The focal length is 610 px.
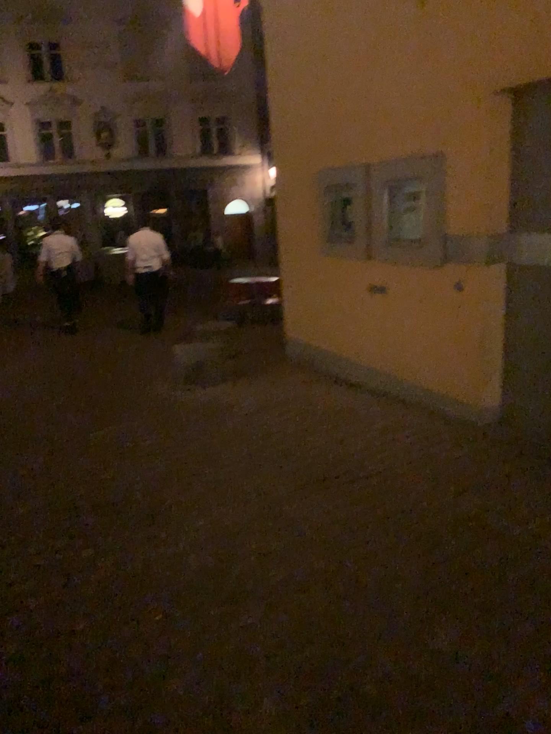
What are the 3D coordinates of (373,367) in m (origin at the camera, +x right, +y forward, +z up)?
(0.77, 4.78, -0.06)

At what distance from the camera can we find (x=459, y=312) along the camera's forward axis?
3969 millimetres

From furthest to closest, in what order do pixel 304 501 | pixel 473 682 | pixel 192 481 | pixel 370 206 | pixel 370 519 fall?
pixel 370 206 > pixel 192 481 > pixel 304 501 > pixel 370 519 > pixel 473 682

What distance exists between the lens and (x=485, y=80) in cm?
345

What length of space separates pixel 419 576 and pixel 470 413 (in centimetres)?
176

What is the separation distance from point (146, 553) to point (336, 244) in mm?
2855

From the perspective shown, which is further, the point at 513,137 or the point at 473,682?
the point at 513,137

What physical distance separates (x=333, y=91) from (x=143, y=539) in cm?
365

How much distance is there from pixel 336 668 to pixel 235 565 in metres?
0.76

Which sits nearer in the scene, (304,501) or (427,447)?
(304,501)

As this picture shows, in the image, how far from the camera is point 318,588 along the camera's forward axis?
250 cm

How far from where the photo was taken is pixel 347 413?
4574mm

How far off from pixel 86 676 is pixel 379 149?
12.2ft

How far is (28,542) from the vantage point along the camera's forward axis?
2.95 meters

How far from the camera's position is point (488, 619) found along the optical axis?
2.24m

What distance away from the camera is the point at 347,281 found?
4812mm

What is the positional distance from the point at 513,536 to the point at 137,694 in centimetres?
174

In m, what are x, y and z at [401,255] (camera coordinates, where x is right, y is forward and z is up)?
(0.87, 4.15, 0.71)

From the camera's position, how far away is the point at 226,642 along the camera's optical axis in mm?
2189

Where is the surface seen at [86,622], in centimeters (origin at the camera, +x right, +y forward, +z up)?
(-72, 234, -101)

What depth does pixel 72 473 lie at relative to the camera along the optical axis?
378 cm

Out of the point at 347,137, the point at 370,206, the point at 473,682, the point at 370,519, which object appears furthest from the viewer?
the point at 347,137

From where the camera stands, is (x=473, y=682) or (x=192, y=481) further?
(x=192, y=481)
